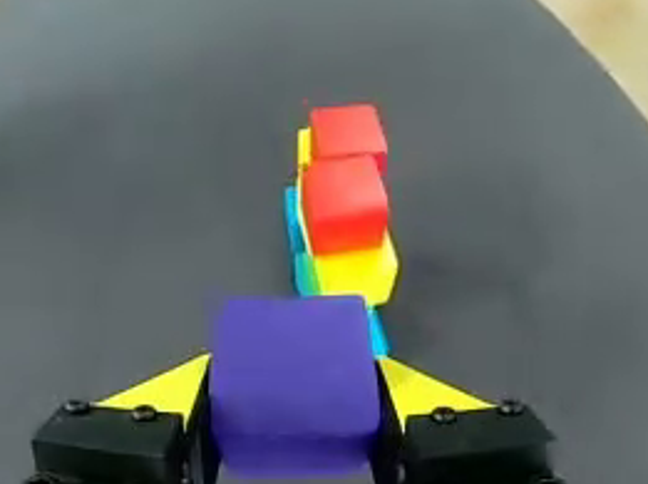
How far away does the purple cube at x=294, y=390 sit from the point where this was shot?
Answer: 0.084 meters
In the real world, how wide is the red cube at x=343, y=192?
Answer: 0.033 meters
Give me the range from the camera to the red cube at x=343, y=192.
Answer: 0.209 meters
